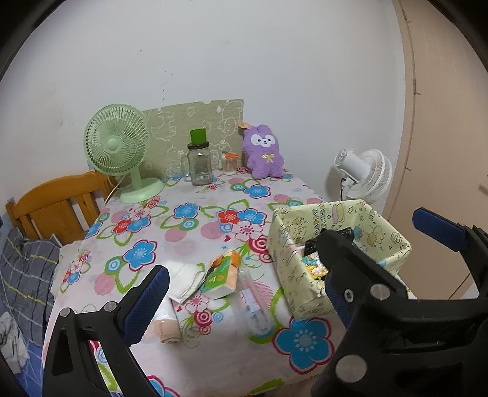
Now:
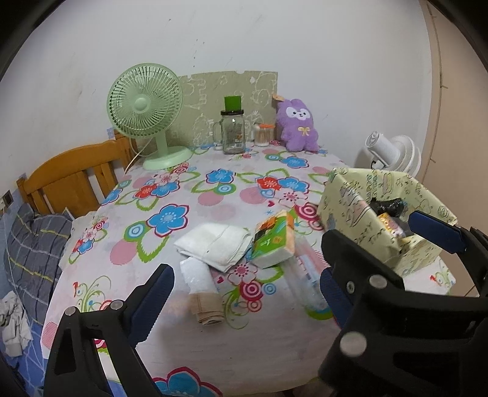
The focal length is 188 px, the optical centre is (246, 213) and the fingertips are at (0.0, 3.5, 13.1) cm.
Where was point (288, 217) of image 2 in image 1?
[233, 256]
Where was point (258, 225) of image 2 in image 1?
[210, 262]
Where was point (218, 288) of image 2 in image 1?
[177, 315]
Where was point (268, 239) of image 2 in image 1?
[215, 276]
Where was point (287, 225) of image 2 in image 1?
[230, 264]
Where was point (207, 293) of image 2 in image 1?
[168, 320]
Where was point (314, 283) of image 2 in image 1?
[253, 313]
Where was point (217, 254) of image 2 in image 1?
[174, 289]
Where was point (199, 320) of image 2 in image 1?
[161, 340]
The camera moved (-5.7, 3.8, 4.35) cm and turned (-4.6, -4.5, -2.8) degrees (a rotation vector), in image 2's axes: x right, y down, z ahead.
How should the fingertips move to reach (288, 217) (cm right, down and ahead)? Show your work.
Same point in image 1: (233, 256)
Lens distortion: small
Without the rotation = (233, 256) rotated by (4.6, 4.5, 2.8) degrees = (246, 240)
Shift in x = 246 - 288 = -42 px
Pixels from centre = 246 - 246 = 0 px
Depth = (focal length · move right - pixels from centre · move ahead) / shift = (188 · (-5.7) - 0 · 4.35) / (-42) = (-1071.6 - 0) / (-42) = -1071.6 / (-42) = 25.5 cm
Right of the camera ≈ 5.9 cm
Down from the camera ≈ 0.5 cm
Offset = (right, down, depth) - fingertips = (5.9, 0.5, 25.5) - (0.0, 3.5, 13.1) = (5.9, -3.0, 12.4) cm
Between the fingers? no
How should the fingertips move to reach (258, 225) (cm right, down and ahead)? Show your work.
Same point in image 1: (210, 262)
Lens distortion: small
Without the rotation = (210, 262) rotated by (4.6, 4.5, 2.8) degrees = (224, 244)
Shift in x = 224 - 258 = -34 px
Pixels from centre = 224 - 246 = -22 px
Depth = (focal length · move right - pixels from centre · move ahead) / shift = (188 · (-5.7) - (-22) · 4.35) / (-34) = (-1071.6 - (-95.7)) / (-34) = -975.9 / (-34) = 28.7 cm
Right of the camera = (x - centre x) · depth / focal length = (258 - 246) · 28.7 / 188 = 1.8 cm
Down from the camera = (y - centre y) · depth / focal length = (225 - 213) · 28.7 / 188 = 1.8 cm
Offset = (right, down, depth) - fingertips = (1.8, 1.8, 28.7) - (0.0, 3.5, 13.1) = (1.8, -1.7, 15.6) cm
Between the fingers? no
